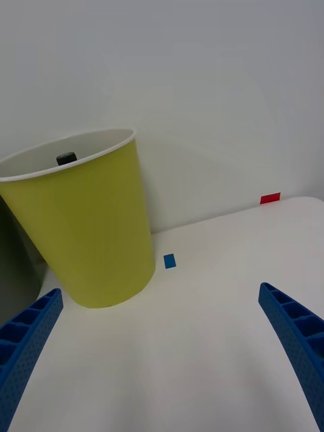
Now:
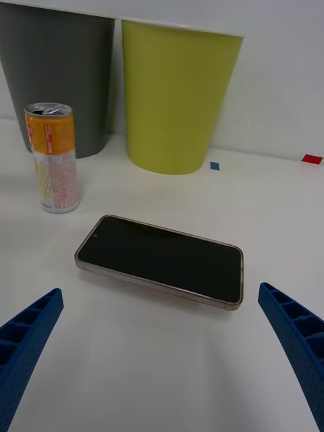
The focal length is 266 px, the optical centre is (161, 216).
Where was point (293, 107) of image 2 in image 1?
[225, 161]
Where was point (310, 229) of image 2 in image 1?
hidden
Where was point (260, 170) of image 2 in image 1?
[221, 241]
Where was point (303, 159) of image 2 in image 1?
[261, 202]
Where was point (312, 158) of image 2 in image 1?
[270, 197]
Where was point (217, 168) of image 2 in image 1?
[173, 263]
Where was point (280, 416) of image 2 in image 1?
out of view
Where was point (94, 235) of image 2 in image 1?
out of view
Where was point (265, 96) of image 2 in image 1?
[192, 163]
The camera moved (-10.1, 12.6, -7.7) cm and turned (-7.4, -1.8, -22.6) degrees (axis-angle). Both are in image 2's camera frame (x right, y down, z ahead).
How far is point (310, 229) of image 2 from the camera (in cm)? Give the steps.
Same point in image 1: hidden, so can't triangulate
Depth by eye ≈ 40.9 cm
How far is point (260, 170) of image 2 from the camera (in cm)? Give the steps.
Same point in image 1: (221, 241)
Lens distortion: small
Corrected for the turn = (221, 241) rotated by (7.4, 1.8, 22.6) degrees = (221, 230)
Disparity in y = 230 − 170 = 60 px
Pixels from centre = 230 − 216 = 14 px
Depth = (focal length × move down − pixels from centre × move ahead) ÷ disparity = (266 × 12.6 − 14 × (-7.7)) ÷ 60 = (3351.6 − (-107.8)) ÷ 60 = 3459.4 ÷ 60 = 57.7 cm
